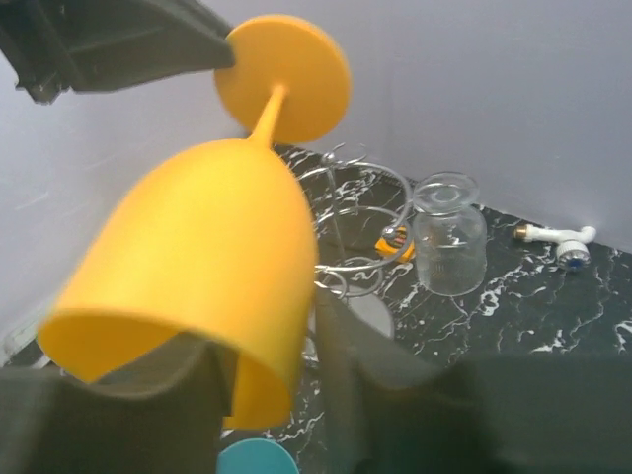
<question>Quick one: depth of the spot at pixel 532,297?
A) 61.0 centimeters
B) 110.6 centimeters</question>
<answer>A</answer>
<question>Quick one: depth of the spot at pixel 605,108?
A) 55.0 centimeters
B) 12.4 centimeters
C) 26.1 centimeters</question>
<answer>A</answer>
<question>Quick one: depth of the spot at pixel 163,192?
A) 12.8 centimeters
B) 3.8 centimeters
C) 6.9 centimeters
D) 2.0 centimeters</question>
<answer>A</answer>
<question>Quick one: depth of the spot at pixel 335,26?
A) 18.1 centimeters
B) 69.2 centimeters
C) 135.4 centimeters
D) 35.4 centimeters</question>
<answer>B</answer>
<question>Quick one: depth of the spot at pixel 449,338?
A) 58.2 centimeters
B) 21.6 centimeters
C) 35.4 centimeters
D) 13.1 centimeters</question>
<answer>A</answer>
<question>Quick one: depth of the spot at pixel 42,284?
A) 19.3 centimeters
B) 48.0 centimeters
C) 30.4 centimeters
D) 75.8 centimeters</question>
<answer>D</answer>
